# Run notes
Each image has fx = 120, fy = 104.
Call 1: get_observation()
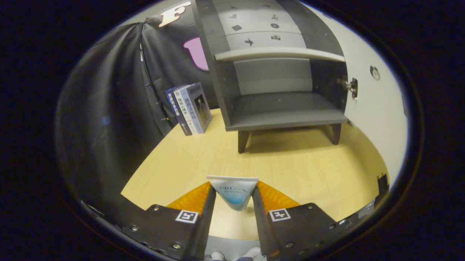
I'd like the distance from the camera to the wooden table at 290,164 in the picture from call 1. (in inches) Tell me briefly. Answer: 12.3 in, roughly.
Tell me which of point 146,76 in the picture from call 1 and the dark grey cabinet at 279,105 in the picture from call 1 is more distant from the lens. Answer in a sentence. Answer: Point 146,76 in the picture from call 1 is farther.
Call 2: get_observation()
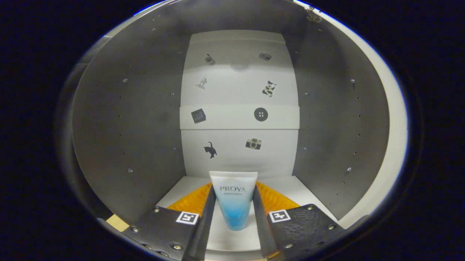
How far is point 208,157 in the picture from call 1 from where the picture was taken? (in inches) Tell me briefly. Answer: Roughly 16.0 in.
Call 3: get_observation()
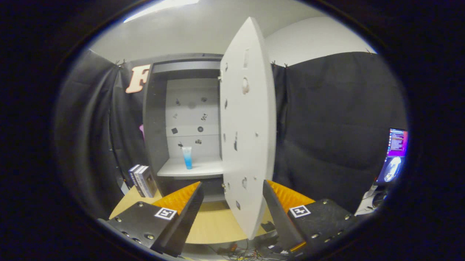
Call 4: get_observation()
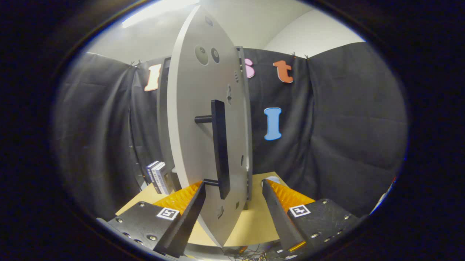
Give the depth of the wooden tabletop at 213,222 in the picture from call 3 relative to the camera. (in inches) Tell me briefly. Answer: Roughly 17.7 in.
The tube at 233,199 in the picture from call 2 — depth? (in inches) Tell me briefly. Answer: Looks like 4.4 in.
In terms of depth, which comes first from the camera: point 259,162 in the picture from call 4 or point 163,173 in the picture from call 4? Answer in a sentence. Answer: It's point 163,173 in the picture from call 4.
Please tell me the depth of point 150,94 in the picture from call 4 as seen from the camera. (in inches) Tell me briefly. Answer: Roughly 32.3 in.
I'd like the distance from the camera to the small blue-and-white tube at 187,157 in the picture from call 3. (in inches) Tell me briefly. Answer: Roughly 20.9 in from the viewpoint.
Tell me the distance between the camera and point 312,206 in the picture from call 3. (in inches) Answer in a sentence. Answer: The depth is 2.5 in.
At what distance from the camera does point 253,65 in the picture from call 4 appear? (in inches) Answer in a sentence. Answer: The camera is 34.9 in from point 253,65 in the picture from call 4.
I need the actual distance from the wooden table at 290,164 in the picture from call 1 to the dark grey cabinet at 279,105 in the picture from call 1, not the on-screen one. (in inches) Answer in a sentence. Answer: My estimate is 8.7 in.
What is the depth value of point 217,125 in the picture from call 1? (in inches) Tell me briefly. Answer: Depth: 24.4 in.
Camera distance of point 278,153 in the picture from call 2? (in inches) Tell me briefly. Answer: About 12.8 in from the camera.
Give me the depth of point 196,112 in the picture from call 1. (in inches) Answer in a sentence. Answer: I'd estimate 19.8 in.
